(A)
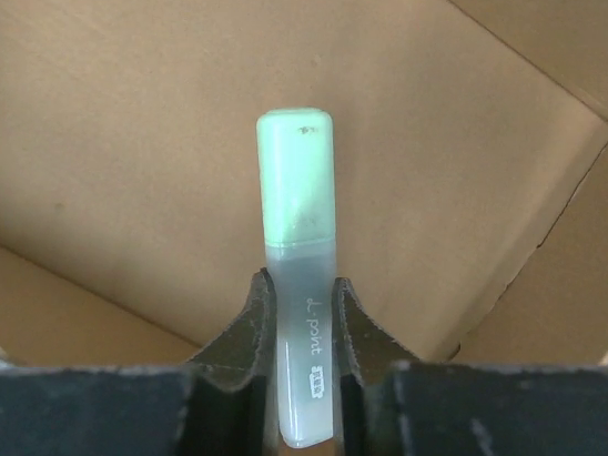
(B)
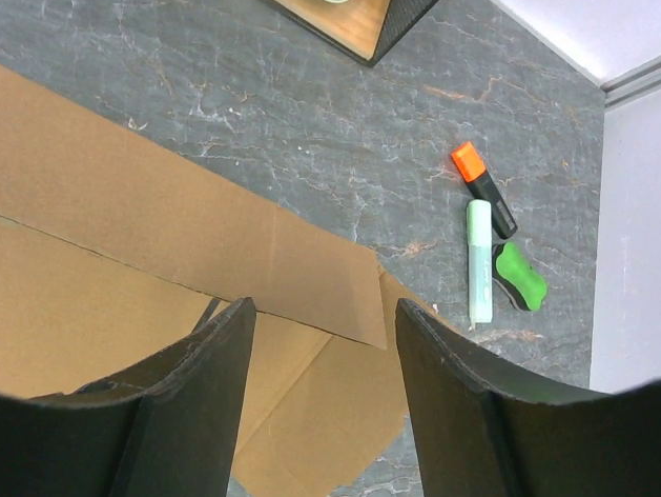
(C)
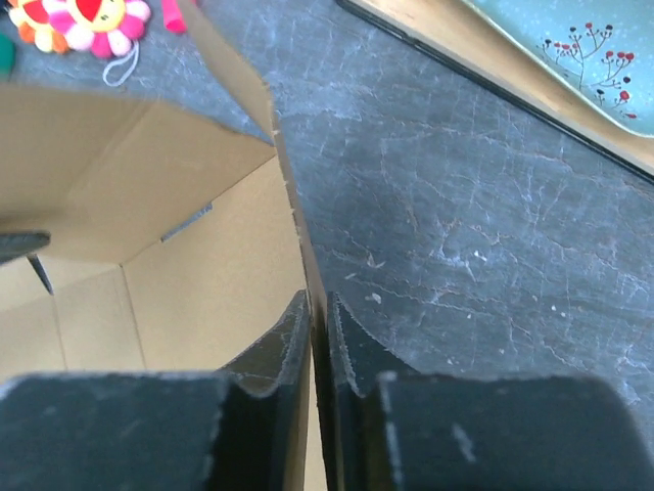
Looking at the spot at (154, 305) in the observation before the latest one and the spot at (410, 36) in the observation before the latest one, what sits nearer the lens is the spot at (154, 305) in the observation before the latest one.
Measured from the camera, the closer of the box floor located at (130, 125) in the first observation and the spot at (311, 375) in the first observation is the spot at (311, 375) in the first observation.
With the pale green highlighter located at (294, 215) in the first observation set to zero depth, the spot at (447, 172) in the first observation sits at 51 millimetres.
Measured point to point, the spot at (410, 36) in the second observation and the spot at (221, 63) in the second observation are 205 millimetres apart.
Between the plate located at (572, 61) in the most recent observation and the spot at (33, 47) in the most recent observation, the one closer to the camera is the plate located at (572, 61) in the most recent observation.
